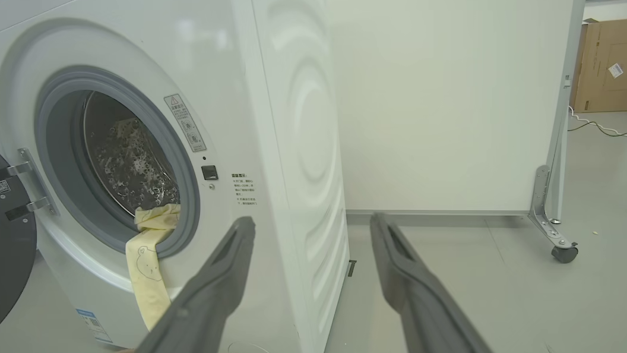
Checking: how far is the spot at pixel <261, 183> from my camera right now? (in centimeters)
39.3 cm.
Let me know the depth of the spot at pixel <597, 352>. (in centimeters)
56.9 cm.
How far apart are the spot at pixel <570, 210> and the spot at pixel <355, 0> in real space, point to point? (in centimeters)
108.0 cm.
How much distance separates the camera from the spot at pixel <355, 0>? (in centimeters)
87.7 cm.
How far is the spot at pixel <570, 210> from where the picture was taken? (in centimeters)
107.3 cm.
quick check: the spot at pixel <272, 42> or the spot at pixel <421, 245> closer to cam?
The spot at pixel <272, 42>.
